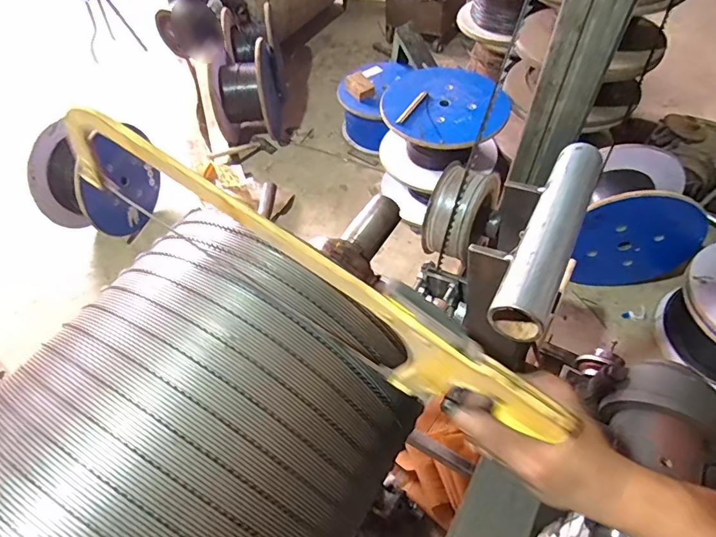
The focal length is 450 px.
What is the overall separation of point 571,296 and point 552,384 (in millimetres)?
1302

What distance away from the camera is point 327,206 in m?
1.838

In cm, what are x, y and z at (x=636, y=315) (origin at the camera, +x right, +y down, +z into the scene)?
(87.6, 14.7, 142.0)

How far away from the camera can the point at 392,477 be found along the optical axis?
1.178 metres

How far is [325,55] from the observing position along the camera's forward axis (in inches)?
99.71

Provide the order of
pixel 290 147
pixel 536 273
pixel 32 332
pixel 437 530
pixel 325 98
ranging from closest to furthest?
pixel 536 273 → pixel 437 530 → pixel 32 332 → pixel 290 147 → pixel 325 98

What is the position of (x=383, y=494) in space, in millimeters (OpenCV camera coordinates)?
(63, 570, 1137)

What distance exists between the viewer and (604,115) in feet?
4.613

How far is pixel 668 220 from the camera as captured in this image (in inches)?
49.72

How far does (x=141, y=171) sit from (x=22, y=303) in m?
0.680

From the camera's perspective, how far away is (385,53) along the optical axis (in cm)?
244.5

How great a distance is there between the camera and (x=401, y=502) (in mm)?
1108

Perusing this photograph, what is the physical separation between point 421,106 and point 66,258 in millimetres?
1536

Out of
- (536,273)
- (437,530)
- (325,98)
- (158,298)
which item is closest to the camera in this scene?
(536,273)

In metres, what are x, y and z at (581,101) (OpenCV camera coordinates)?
(0.183, -0.137, 0.369)

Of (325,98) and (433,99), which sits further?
(325,98)

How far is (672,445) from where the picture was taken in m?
0.490

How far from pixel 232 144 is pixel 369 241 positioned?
146.2cm

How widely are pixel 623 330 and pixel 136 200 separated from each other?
1.824 m

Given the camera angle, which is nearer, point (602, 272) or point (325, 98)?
point (602, 272)

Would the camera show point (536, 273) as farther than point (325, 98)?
No

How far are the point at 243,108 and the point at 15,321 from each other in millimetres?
1216

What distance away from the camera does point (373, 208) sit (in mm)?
694
